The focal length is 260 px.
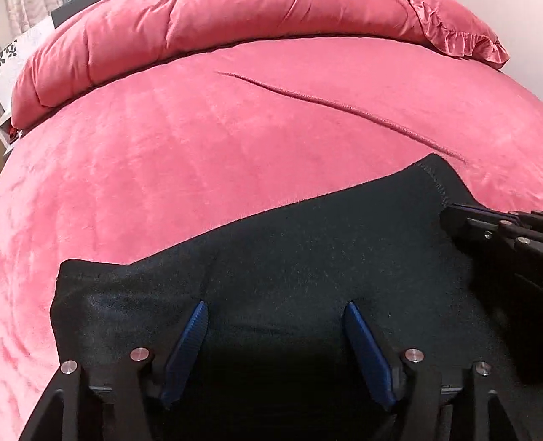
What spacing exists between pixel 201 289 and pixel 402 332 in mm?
108

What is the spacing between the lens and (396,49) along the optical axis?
0.485m

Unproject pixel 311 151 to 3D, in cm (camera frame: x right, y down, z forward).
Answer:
(3.5, -6.0, 22.0)

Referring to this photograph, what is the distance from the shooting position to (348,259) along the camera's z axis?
0.136 meters

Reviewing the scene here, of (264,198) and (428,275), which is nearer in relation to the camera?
(428,275)

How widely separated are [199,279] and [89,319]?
0.076 meters

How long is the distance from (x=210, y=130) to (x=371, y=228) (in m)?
0.187

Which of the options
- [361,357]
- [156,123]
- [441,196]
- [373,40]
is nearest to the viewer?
[361,357]

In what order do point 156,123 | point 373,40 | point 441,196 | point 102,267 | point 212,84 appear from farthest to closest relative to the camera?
point 373,40, point 212,84, point 156,123, point 441,196, point 102,267

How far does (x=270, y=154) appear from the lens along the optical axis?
0.220 meters

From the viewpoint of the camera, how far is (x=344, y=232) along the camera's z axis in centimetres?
14.7

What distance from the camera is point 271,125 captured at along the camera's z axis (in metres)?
0.247

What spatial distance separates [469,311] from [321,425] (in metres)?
0.105

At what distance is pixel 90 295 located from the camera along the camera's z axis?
0.418 feet

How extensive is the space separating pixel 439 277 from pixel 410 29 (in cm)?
78.2

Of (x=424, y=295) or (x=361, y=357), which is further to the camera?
(x=424, y=295)

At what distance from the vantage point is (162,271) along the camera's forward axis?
137 millimetres

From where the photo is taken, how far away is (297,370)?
0.345ft

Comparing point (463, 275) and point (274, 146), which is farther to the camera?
point (274, 146)

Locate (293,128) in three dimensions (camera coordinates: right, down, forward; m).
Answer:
(0.021, -0.090, 0.242)

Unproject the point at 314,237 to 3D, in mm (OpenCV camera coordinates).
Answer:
(24, 9, 145)

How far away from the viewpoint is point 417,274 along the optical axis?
0.130m

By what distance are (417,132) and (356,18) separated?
494 millimetres
